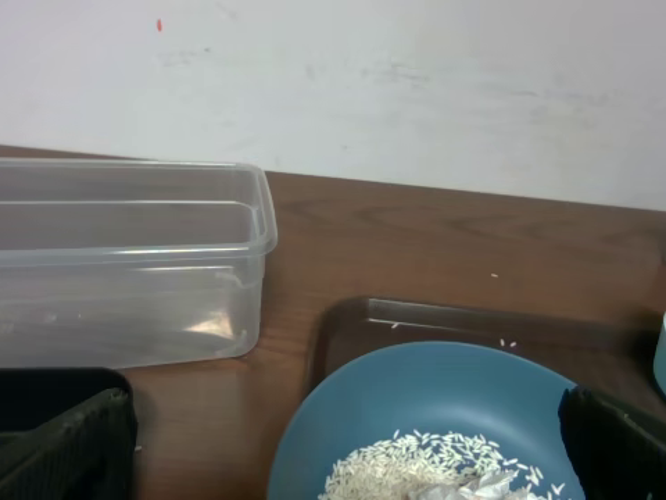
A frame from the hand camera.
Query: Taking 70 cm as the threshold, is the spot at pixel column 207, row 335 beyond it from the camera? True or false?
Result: false
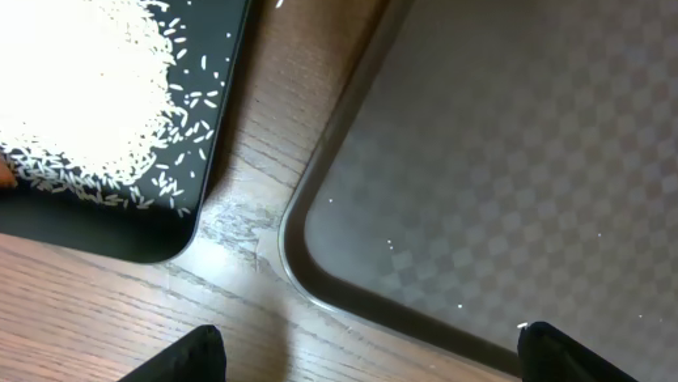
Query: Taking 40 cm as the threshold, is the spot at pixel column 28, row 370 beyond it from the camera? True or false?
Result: false
